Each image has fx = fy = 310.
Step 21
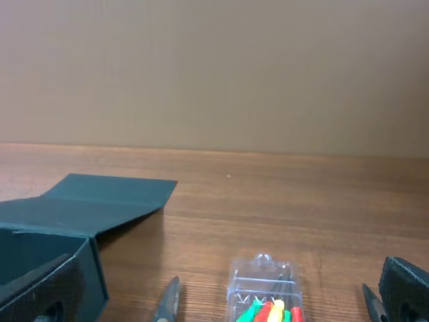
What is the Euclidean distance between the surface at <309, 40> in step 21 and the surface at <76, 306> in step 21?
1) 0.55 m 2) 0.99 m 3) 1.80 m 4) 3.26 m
1

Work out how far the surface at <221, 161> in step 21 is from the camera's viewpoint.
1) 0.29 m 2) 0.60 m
2

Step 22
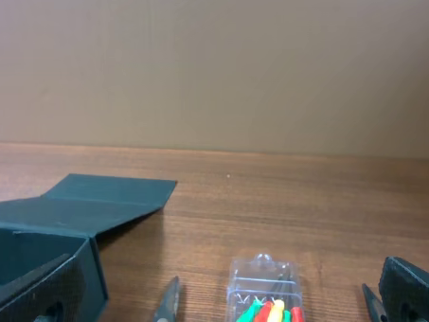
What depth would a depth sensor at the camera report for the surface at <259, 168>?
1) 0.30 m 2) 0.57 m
2

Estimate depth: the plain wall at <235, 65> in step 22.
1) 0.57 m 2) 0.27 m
1

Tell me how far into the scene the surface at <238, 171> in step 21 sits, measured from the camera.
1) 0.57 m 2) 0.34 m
1

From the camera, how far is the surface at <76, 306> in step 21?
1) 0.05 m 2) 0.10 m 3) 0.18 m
2

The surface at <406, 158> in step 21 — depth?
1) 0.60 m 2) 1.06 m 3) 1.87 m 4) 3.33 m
1

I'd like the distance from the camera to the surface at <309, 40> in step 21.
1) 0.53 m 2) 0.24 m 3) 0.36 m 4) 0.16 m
1

